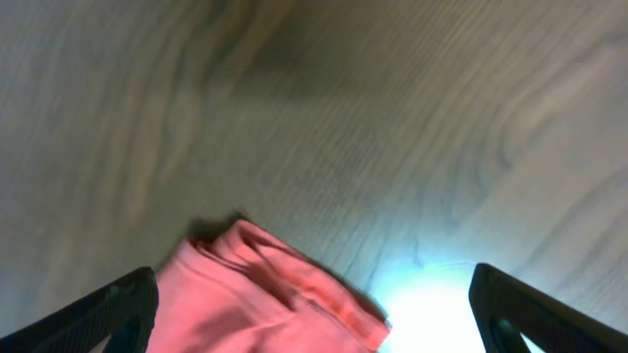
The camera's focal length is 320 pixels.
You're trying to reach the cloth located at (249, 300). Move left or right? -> Left
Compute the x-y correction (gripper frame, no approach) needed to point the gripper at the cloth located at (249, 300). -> Left 0.045 m, then down 0.106 m
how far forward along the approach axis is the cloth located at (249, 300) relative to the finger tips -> 0.098 m
